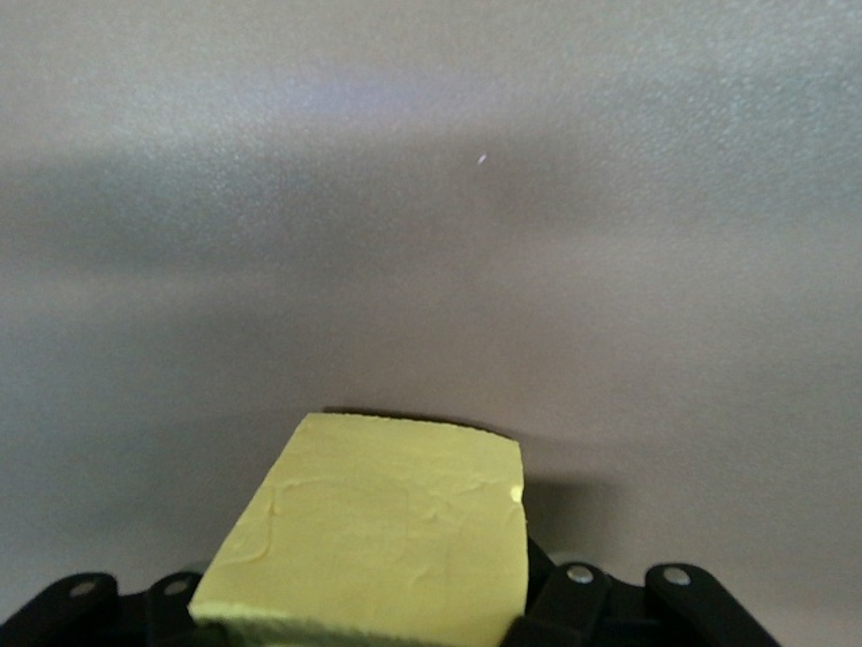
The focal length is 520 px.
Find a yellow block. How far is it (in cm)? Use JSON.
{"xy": [381, 533], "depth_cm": 10.8}
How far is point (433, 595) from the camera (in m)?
0.095
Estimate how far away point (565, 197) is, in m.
0.121
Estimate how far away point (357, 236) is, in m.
0.132
